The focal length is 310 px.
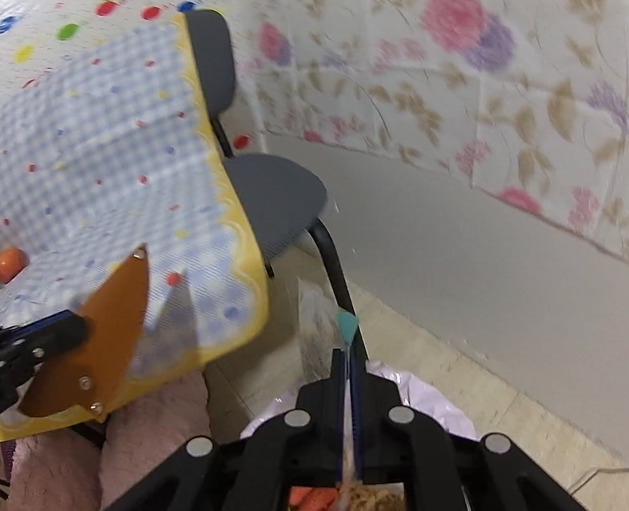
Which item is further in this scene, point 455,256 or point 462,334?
point 462,334

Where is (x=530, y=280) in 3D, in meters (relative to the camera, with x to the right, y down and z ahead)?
(0.357, 0.034, 0.420)

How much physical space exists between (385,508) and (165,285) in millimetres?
367

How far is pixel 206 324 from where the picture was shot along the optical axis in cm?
28.9

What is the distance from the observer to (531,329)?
452 mm

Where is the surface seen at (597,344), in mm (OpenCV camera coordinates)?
(469, 137, 334)

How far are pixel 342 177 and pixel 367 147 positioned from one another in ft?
0.416

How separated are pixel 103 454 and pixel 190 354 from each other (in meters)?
0.199

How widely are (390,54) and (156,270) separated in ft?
1.570

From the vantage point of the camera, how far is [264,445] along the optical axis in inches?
2.48

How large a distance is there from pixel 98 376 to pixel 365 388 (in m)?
0.173

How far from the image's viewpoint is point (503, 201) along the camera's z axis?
407 millimetres

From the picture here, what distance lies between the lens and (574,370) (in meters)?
0.390

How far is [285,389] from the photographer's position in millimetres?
659

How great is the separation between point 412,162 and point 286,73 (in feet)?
1.315

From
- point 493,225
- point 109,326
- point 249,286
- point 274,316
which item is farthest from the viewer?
point 274,316

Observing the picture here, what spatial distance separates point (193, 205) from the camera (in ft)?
1.284

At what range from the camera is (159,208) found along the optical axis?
42.0 cm

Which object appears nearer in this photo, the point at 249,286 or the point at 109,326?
the point at 109,326

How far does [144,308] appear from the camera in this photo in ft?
0.623

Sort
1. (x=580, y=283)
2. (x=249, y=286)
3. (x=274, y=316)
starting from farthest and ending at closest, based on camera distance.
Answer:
(x=274, y=316) → (x=580, y=283) → (x=249, y=286)

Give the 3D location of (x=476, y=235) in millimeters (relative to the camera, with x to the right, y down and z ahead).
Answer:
(278, -40, 480)
